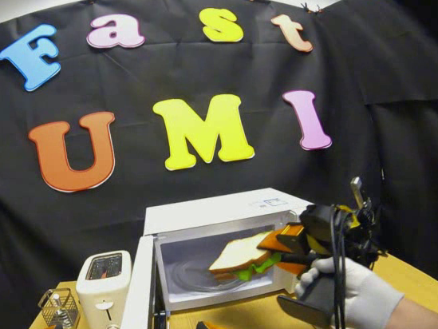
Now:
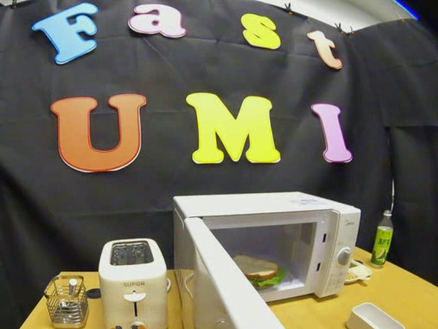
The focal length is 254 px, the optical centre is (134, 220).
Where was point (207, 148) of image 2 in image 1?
[178, 154]
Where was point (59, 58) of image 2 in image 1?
[28, 85]
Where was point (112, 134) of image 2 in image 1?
[87, 154]
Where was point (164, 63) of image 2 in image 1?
[127, 75]
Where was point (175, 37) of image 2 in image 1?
[134, 46]
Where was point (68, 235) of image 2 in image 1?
[62, 251]
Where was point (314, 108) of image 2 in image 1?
[286, 96]
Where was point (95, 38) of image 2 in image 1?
[58, 60]
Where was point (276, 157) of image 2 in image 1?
[250, 153]
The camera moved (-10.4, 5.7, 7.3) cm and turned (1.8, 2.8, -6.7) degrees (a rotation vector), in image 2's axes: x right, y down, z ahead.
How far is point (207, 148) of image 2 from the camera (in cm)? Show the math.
In image 1: (178, 154)
Lens distortion: too large to triangulate
Depth ~ 81.3 cm
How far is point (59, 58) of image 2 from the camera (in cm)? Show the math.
In image 1: (28, 85)
Lens distortion: too large to triangulate
Depth ~ 70.0 cm
